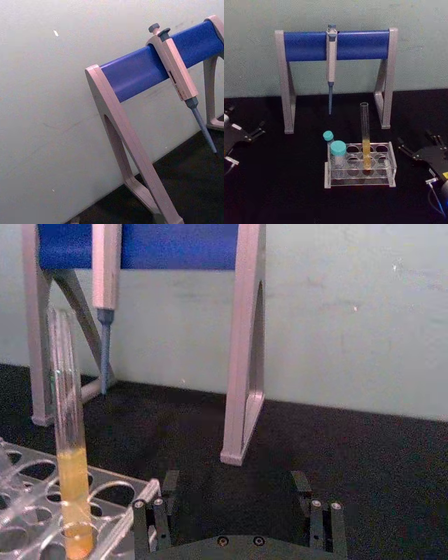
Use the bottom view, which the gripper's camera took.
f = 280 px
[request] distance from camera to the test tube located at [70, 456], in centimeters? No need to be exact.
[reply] Roughly 19 cm
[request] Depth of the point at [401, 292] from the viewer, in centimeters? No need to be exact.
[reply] Roughly 36 cm
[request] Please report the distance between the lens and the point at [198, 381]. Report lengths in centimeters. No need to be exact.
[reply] Roughly 50 cm
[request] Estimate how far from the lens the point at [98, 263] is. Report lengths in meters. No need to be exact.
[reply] Roughly 0.29 m
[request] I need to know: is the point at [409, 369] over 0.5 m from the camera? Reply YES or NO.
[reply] NO
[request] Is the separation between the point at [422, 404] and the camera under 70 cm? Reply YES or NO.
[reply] YES
